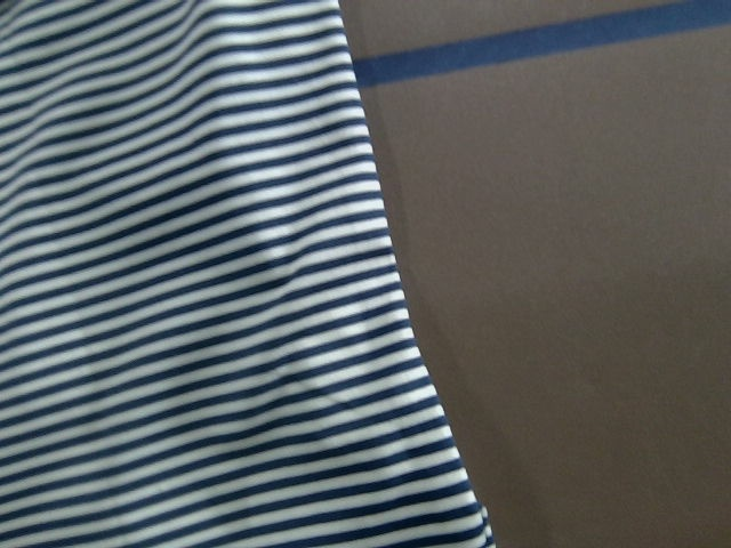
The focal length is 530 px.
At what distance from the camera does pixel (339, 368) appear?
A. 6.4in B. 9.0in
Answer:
A.
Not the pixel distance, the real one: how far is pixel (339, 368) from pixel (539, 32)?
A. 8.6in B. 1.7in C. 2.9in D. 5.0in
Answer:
D.
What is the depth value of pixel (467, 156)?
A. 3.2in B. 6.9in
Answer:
B.
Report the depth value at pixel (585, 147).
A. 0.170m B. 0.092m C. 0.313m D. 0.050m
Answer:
A.
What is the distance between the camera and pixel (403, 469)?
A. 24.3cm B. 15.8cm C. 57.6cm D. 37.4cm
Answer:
B.
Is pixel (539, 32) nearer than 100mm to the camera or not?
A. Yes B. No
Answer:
B.
